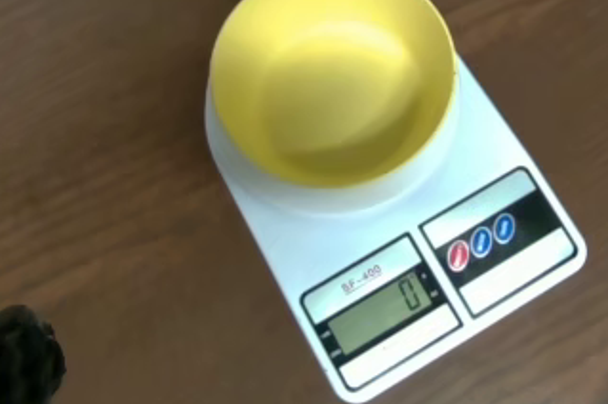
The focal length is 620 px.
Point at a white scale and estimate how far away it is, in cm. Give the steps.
Position in the image: (406, 263)
Edge pixels: (265, 259), (506, 124)
Size in the image = sqrt((506 - 265)^2 + (259 - 124)^2) = 276 px
Actual size ≈ 15.1 cm
Depth = focal length * actual size / size in the image = 620 * 15.1 / 276 = 33.9 cm
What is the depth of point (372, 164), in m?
0.323
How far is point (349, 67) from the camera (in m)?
0.341
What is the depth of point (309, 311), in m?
0.320
